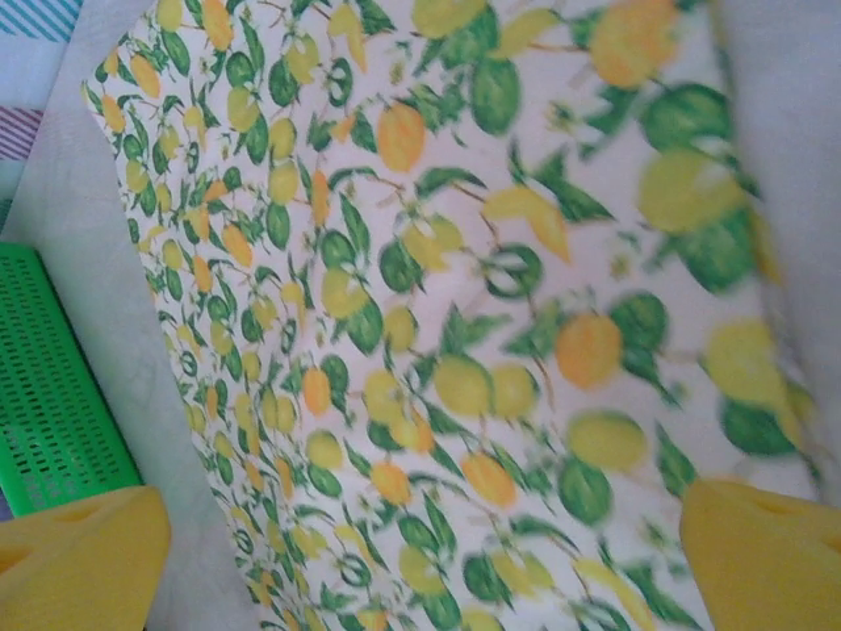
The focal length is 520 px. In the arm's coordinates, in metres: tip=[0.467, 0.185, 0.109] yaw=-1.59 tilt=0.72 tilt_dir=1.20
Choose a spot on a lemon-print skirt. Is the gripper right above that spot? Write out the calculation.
Lemon-print skirt: at (456, 262)
Spot straight below the gripper: (609, 376)
Offset right in the image ≈ -0.056 m
Offset up in the image ≈ 0.032 m
Image right, in the arm's axes = (cos(yaw), sin(yaw)) = (cos(-1.59), sin(-1.59)) = (-0.019, -1.000)
Image up, in the arm's axes = (-sin(yaw), cos(yaw)) = (1.000, -0.019)
Move = offset right × image right + offset up × image up = -0.056 × (-0.019, -1.000) + 0.032 × (1.000, -0.019) = (0.033, 0.055) m
New position = tip + move = (0.467, 0.185) + (0.033, 0.055) = (0.500, 0.240) m
Length of the move = √(0.033² + 0.055²) = 0.064 m
Lined up (within 0.02 m)? 0.064 ≥ 0.02, so no
